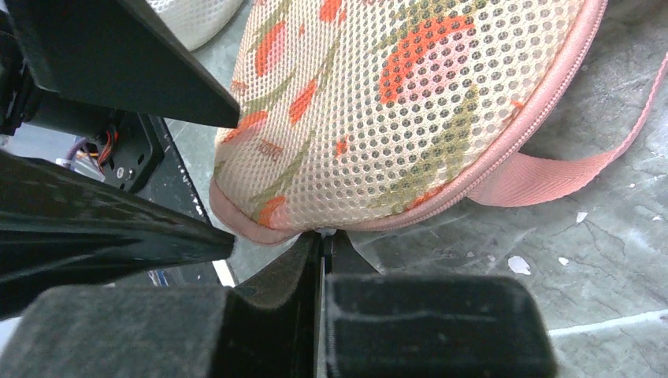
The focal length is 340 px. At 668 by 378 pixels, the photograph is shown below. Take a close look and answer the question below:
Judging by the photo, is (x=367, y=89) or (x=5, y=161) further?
(x=367, y=89)

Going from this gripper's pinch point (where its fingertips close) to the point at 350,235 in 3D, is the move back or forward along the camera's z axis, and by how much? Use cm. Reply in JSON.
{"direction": "forward", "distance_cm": 2.9}

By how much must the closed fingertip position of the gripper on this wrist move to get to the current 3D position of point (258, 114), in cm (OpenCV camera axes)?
(-3.3, -5.3, 1.3)

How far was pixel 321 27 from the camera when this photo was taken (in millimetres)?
146

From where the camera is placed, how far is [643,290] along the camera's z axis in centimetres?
11.4

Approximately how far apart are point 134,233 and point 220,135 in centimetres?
9.0

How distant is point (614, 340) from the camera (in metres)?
0.12

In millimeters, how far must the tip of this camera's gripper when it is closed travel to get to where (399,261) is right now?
40

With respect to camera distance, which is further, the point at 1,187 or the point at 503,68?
the point at 503,68

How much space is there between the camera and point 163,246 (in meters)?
0.11

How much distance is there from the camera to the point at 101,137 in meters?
0.32

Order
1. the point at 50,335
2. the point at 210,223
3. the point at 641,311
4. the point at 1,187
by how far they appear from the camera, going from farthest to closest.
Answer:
the point at 210,223 > the point at 641,311 > the point at 1,187 > the point at 50,335

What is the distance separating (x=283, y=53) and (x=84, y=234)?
113 millimetres

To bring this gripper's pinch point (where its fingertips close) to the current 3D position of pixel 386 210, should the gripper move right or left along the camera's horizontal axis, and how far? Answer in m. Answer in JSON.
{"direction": "right", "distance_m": 0.020}

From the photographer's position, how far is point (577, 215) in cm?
12.7

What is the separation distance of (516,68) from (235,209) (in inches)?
4.48

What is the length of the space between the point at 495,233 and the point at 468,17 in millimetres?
85

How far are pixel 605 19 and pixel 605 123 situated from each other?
4.2cm

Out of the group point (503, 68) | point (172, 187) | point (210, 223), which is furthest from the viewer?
point (172, 187)

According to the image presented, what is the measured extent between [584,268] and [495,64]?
0.08 meters

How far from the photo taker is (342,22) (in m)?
0.14

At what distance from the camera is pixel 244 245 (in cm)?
21.8

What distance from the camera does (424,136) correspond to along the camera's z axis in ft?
0.33

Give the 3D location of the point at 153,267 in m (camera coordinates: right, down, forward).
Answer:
(-0.065, 0.028, 0.117)

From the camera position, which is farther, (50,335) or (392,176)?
(392,176)

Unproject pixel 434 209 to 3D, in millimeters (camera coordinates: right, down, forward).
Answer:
(29, 7, 104)

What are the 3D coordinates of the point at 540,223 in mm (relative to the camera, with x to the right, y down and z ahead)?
(79, 14, 133)
